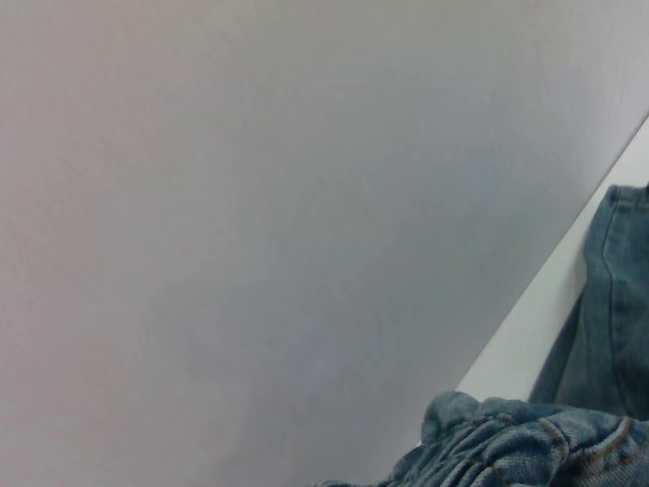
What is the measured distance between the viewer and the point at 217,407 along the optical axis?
31.7 centimetres

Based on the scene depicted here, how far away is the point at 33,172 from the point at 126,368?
9.6 cm

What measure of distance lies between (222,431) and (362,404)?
11.0 centimetres

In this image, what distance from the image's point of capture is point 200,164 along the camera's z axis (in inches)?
10.39

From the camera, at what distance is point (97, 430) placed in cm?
27.6

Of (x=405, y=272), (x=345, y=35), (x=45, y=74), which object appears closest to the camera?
(x=45, y=74)

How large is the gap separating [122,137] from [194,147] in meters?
0.03

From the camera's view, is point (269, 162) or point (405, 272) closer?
point (269, 162)

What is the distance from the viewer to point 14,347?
0.797ft

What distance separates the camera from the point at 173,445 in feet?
1.01

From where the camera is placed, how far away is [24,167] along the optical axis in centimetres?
22.3

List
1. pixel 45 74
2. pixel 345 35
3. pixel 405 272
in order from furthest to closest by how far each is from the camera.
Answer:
pixel 405 272
pixel 345 35
pixel 45 74

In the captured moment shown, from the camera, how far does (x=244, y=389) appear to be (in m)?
0.33

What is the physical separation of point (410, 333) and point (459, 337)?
0.07 metres

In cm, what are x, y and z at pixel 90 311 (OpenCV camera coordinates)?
(-9.4, 2.7, 25.7)

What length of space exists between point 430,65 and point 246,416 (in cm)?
21.3

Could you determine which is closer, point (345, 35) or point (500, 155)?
point (345, 35)

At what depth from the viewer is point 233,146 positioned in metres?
0.27

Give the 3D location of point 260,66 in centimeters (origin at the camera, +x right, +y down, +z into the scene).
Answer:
(-2.5, -7.7, 26.6)

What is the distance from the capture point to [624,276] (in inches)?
18.73

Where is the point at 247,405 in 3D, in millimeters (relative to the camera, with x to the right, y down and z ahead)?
(-37, 85, 331)

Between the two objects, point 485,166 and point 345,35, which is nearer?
point 345,35

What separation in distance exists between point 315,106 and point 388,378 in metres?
0.20
